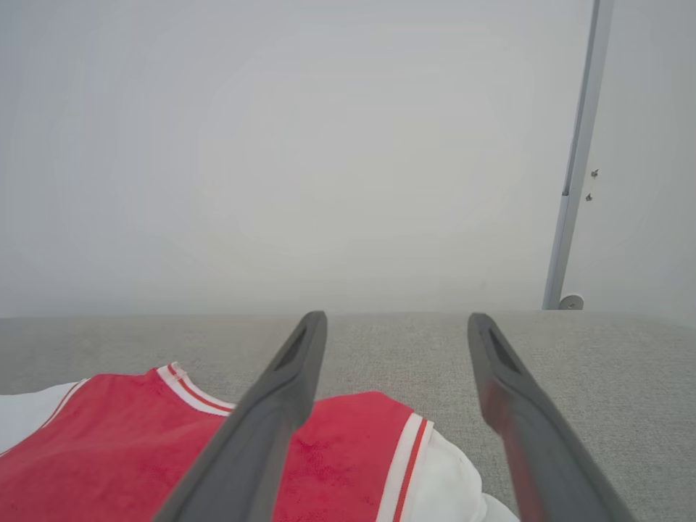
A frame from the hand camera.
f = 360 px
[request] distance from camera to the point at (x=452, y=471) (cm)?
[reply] 21.6 cm.
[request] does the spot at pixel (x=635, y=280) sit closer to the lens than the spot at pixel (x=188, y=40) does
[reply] No.
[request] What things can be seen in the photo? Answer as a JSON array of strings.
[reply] ["garment", "gripper fingers", "grey surface", "pale wall panels", "metal strip"]
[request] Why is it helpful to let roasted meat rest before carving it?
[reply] Resting lets the juices settle back through the meat, so less runs out when it is cut.
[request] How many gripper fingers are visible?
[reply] Two gripper fingers
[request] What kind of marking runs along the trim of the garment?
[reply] The trim is white with a thin red stripe running along it.
